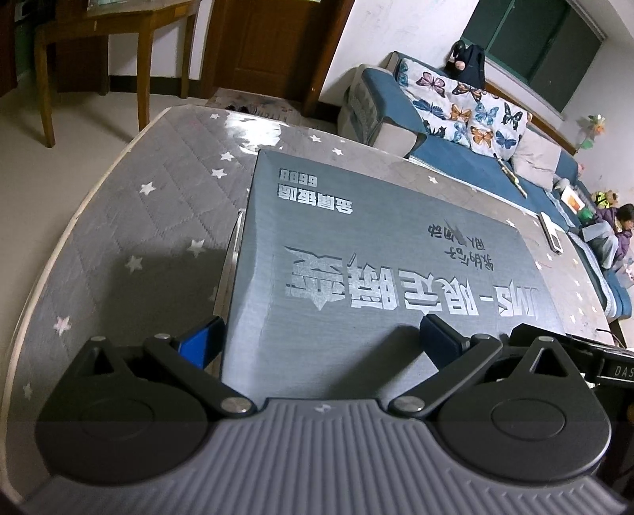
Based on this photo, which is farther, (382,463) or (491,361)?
(491,361)

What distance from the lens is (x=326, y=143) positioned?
546 millimetres

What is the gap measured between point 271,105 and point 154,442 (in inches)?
89.11

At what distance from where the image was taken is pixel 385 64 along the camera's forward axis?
67.53 inches

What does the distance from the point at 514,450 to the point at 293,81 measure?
237.0 cm

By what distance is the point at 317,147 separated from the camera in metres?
0.525

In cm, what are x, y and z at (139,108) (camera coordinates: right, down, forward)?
(-89.6, -67.5, 111.0)

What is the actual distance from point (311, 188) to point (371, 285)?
0.230ft

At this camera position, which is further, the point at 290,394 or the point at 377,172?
the point at 377,172

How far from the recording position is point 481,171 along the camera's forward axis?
1.600 metres

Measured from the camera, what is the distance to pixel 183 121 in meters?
0.461

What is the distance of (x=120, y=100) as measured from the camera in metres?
1.570

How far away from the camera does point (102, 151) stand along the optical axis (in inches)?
48.44

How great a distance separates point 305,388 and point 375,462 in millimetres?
78

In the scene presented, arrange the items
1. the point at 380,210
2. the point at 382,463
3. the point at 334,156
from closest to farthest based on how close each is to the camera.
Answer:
the point at 382,463 < the point at 380,210 < the point at 334,156

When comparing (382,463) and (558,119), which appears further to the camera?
(558,119)

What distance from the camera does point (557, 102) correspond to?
237.8 cm

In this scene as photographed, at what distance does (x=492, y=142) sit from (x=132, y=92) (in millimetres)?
2725

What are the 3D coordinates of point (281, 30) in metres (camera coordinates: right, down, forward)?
(-0.302, -1.548, 1.673)

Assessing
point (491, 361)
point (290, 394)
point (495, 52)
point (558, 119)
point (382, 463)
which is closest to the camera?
point (382, 463)

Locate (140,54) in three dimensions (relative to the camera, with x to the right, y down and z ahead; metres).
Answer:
(-0.806, -0.848, 0.901)

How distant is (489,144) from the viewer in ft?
5.968

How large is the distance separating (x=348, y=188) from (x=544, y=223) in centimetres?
79.4
